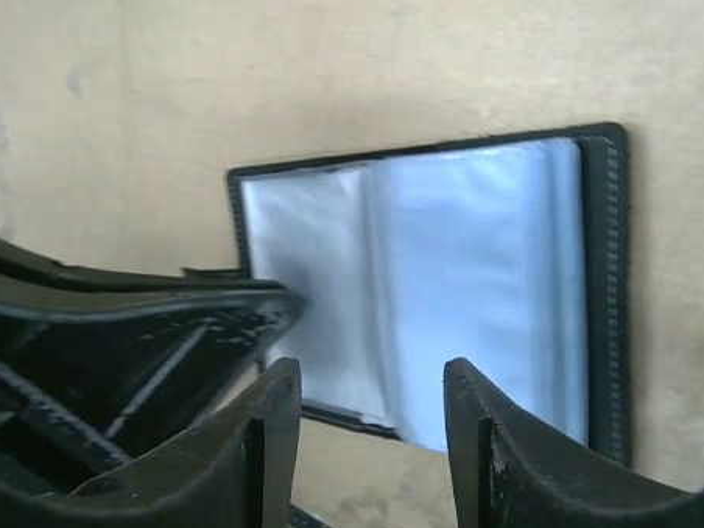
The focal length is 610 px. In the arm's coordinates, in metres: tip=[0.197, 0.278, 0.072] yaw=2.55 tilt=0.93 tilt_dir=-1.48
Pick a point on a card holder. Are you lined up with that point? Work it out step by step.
Card holder: at (482, 248)
Spot straight below the gripper: (472, 333)
Offset right in the image ≈ 0.003 m
Offset up in the image ≈ 0.026 m
Image right, in the arm's axes = (cos(yaw), sin(yaw)) = (cos(2.55), sin(2.55)) = (-0.830, 0.558)
Image up, in the arm's axes = (-sin(yaw), cos(yaw)) = (-0.558, -0.830)
Move = offset right × image right + offset up × image up = 0.003 × (-0.830, 0.558) + 0.026 × (-0.558, -0.830) = (-0.017, -0.020) m
Goal = tip + move = (0.197, 0.278) + (-0.017, -0.020) = (0.180, 0.258) m
Length of the move = √((-0.017)² + (-0.020)²) = 0.026 m
Lined up (within 0.02 m)? 0.026 ≥ 0.02, so no
